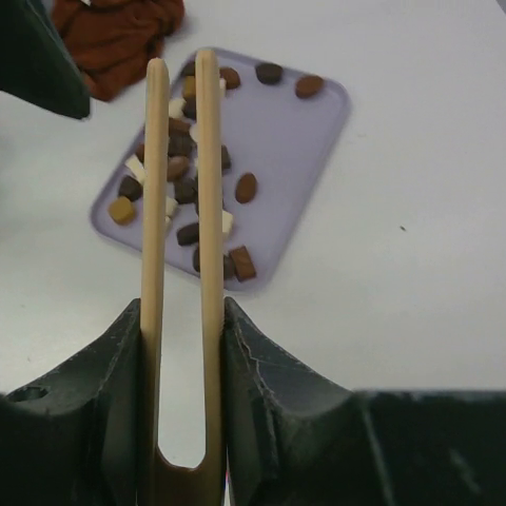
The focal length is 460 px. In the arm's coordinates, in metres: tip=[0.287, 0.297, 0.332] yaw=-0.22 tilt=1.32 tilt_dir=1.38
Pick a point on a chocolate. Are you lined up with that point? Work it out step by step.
Chocolate: pixel (248, 189)
Where the gripper would land if lowered straight down: (182, 305)
Error right in the image ≈ 0.039 m
Error up in the image ≈ 0.235 m
Image right, in the arm's axes = (cos(yaw), sin(yaw)) = (cos(-0.22), sin(-0.22)) = (0.976, -0.218)
Image up, in the arm's axes = (-sin(yaw), cos(yaw)) = (0.218, 0.976)
Move = error right × image right + error up × image up = 0.039 × (0.976, -0.218) + 0.235 × (0.218, 0.976) = (0.089, 0.221) m
New position = tip + move = (0.287, 0.297) + (0.089, 0.221) = (0.376, 0.518) m
Length of the move = √(0.089² + 0.221²) = 0.238 m
Lined up (within 0.02 m)? 0.238 ≥ 0.02, so no
